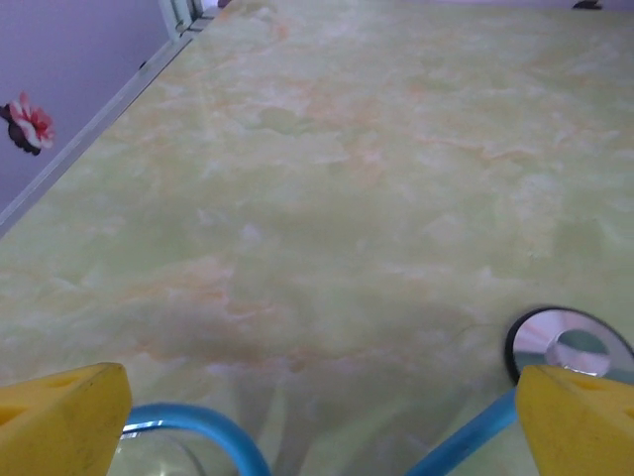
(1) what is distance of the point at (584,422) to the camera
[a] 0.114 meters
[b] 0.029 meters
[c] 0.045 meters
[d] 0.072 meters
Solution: [d] 0.072 meters
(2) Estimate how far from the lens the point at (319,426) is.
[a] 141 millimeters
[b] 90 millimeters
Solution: [a] 141 millimeters
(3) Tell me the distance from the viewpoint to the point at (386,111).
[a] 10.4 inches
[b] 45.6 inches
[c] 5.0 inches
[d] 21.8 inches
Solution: [a] 10.4 inches
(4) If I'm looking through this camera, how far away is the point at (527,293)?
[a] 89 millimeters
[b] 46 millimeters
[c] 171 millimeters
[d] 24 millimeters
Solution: [c] 171 millimeters
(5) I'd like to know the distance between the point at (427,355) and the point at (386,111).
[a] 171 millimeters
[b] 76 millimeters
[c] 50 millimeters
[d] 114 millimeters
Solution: [a] 171 millimeters
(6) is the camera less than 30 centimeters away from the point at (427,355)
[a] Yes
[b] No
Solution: [a] Yes
